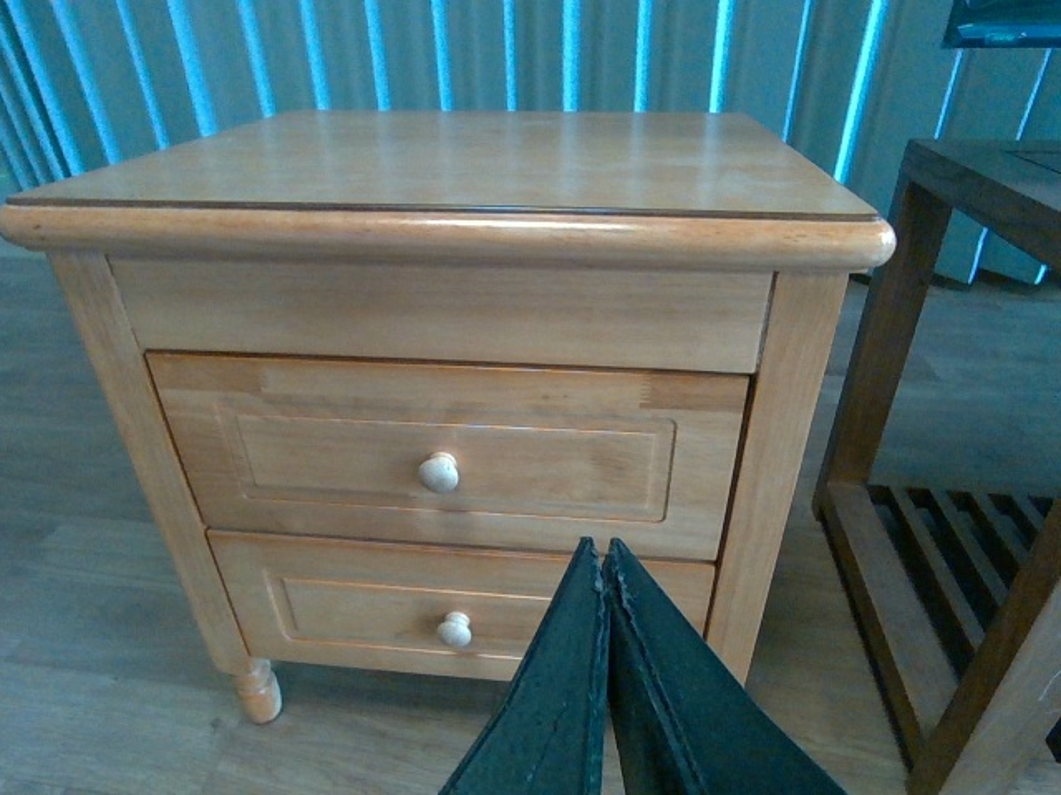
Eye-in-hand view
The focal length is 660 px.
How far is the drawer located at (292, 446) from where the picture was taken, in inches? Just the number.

17.2

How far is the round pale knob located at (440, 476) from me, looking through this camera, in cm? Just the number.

41.1

